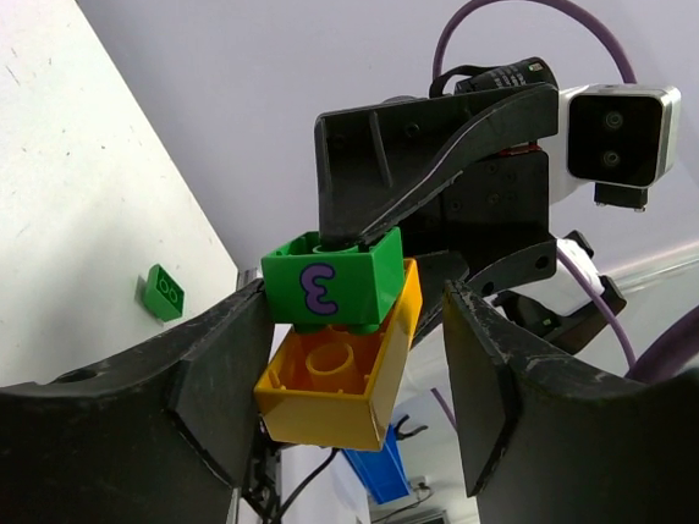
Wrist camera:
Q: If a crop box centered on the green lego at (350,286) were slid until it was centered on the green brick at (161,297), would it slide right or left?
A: left
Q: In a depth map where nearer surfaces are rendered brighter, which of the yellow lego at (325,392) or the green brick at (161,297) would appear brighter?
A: the yellow lego
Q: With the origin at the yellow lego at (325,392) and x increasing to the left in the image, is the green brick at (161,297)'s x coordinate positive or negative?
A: positive
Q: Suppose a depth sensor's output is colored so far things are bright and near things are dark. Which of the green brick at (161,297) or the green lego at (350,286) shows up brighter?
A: the green brick
